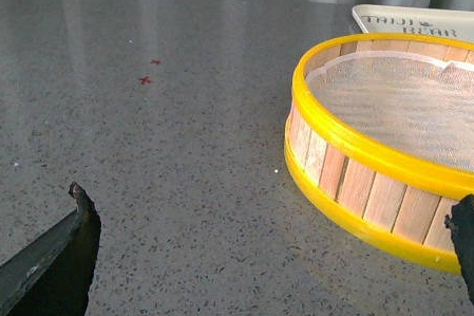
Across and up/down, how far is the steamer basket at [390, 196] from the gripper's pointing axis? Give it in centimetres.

right by 7.9, down by 8.1

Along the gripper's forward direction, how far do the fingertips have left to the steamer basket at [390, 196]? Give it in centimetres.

10.9

